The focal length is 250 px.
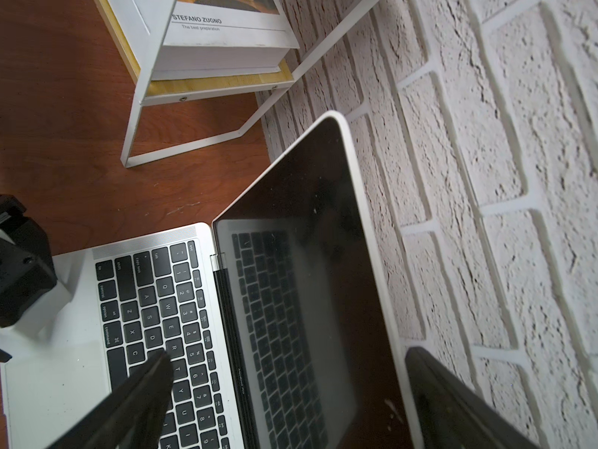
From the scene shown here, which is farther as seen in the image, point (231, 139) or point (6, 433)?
point (231, 139)

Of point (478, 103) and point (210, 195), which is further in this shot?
point (210, 195)

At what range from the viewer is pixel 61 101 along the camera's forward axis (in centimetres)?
30.7

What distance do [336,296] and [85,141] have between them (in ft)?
1.245

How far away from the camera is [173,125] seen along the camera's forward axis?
38.9 cm

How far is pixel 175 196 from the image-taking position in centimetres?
37.1

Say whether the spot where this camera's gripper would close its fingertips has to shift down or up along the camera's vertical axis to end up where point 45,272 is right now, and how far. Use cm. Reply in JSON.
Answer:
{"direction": "up", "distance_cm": 2.4}

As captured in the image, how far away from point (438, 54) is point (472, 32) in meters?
0.034

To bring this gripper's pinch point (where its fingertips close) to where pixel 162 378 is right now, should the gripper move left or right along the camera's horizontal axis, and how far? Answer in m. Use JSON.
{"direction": "left", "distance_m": 0.044}

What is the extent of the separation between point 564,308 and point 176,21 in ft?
1.374

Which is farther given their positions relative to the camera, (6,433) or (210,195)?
(210,195)

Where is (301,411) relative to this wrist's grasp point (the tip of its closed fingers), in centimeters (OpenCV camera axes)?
(0.4, 5.1, 5.2)

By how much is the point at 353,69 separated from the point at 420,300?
0.323 metres

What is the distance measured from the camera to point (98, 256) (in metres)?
0.237

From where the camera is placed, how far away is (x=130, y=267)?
0.239 metres

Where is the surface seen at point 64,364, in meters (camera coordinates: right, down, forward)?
(-0.225, 0.125, 0.235)

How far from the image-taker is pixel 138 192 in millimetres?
341

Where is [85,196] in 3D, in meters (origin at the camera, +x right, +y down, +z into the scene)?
(-0.266, -0.032, 0.304)

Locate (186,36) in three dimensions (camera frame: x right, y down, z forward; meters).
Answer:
(-0.093, -0.145, 0.202)

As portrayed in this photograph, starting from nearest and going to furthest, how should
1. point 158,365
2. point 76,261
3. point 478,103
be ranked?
point 158,365, point 76,261, point 478,103

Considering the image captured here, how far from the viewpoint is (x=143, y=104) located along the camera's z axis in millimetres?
221

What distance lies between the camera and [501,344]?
0.287 metres

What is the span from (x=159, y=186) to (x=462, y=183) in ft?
1.299

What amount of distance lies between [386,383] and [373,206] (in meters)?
0.307

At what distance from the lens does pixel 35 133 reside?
0.286 metres

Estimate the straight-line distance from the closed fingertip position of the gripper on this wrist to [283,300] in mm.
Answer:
58

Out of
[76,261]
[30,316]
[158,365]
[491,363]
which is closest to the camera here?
[158,365]
